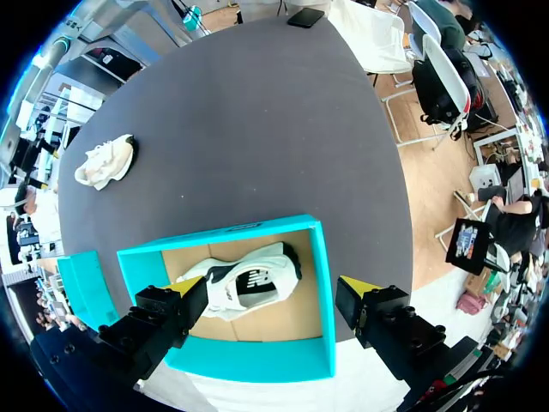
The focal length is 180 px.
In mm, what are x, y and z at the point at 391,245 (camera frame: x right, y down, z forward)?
(258, 77, 328)

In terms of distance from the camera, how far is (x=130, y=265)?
10.81 inches

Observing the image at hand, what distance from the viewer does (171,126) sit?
0.379 meters

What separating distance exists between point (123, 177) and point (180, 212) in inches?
10.20

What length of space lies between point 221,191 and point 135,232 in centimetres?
30.1

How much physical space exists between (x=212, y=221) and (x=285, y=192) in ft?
0.540

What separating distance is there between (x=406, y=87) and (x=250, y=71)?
4.888 ft

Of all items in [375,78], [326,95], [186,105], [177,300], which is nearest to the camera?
[177,300]

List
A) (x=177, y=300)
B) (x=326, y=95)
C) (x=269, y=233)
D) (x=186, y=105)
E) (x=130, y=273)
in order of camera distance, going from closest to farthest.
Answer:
(x=177, y=300)
(x=269, y=233)
(x=130, y=273)
(x=326, y=95)
(x=186, y=105)

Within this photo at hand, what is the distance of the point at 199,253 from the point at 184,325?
1.058 ft

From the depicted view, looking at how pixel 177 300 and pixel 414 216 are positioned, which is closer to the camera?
pixel 177 300

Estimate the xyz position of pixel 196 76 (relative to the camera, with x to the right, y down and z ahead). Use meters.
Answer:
(-0.213, -0.370, 0.368)

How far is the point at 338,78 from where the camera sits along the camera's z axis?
1.076 feet

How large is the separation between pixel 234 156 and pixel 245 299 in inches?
11.00

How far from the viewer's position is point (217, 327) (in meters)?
0.372

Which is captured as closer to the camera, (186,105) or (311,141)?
(311,141)

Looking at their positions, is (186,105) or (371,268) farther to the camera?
(186,105)

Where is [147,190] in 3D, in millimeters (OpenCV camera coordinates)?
(-329, -53, 391)

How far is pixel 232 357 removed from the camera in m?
0.307

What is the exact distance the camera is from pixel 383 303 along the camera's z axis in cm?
6.1

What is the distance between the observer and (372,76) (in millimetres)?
951

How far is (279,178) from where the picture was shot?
352mm

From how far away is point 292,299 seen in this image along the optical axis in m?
0.349
